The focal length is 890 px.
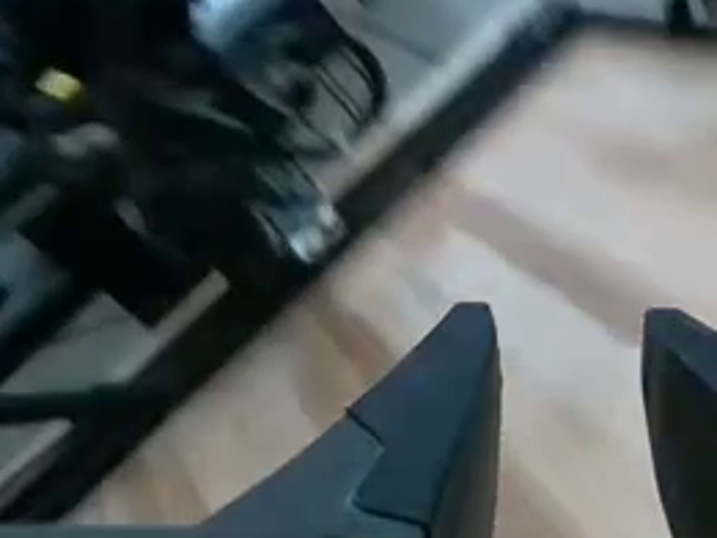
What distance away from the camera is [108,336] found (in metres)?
1.102

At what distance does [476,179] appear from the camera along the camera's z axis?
0.748 metres

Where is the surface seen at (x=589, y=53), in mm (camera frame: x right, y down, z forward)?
(208, -194, 774)

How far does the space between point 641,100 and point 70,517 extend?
0.577m

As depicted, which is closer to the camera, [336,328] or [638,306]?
[638,306]

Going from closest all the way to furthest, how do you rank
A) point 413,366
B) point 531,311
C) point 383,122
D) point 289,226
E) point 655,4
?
1. point 413,366
2. point 531,311
3. point 655,4
4. point 289,226
5. point 383,122

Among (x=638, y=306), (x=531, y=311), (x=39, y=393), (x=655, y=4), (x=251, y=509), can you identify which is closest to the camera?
(x=251, y=509)

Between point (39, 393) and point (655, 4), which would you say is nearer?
point (655, 4)

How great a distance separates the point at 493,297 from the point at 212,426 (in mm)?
264

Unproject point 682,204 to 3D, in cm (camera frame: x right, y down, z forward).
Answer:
(20.5, -4.0, 54.3)

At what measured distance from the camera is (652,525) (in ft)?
1.324

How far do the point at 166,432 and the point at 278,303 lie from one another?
141 mm

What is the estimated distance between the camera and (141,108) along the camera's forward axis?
22.80 inches

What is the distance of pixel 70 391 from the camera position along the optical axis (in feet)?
2.545

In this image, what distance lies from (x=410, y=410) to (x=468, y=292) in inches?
22.17

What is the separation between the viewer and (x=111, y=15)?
571 mm

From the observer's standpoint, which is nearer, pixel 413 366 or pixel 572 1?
pixel 413 366

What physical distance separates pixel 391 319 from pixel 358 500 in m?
0.617

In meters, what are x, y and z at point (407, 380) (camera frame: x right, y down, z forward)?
(0.005, 0.010, 0.085)

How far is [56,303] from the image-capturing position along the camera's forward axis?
114.1 centimetres

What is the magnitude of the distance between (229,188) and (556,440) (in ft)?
1.309

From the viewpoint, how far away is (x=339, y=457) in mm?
71

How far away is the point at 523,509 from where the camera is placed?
1.521 feet
